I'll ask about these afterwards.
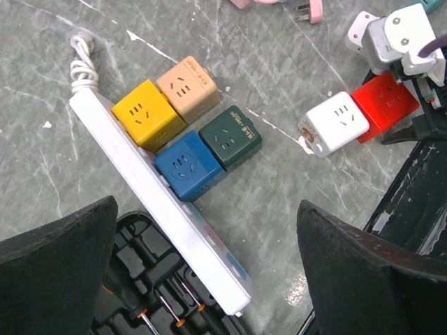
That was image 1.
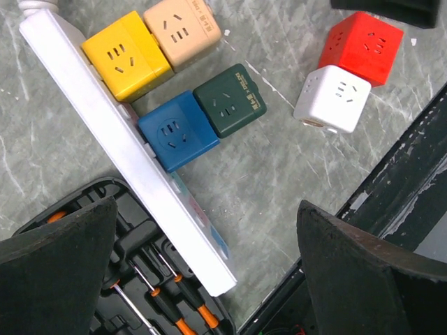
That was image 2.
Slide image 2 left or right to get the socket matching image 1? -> Left
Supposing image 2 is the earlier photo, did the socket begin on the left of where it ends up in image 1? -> No
